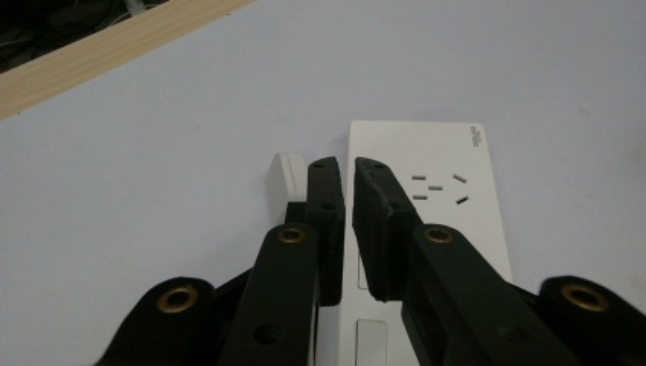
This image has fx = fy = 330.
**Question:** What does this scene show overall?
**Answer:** A black two-fingered gripper reaches over a pale tabletop. A white power strip with socket slots lies beneath it, and a small white object sits beside the strip. A wood-coloured edge and some dark clutter show in the top left corner.

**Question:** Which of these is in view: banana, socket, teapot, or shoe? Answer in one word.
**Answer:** Socket

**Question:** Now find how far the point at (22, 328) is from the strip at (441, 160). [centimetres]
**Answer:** It comes to 26.4 centimeters.

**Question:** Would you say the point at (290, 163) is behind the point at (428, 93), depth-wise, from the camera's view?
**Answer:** No

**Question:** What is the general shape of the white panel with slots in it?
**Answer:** A long rectangle

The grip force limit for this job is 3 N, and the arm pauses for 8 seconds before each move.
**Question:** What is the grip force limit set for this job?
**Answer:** 3 N

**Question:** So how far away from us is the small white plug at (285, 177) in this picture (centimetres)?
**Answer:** Maybe 18.5 centimeters.

